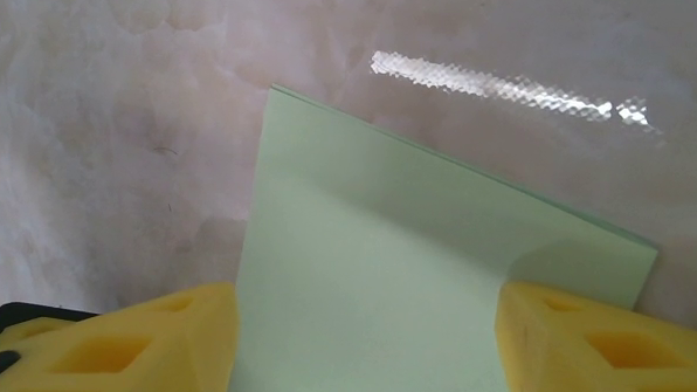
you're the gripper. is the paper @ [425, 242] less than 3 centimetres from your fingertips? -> yes
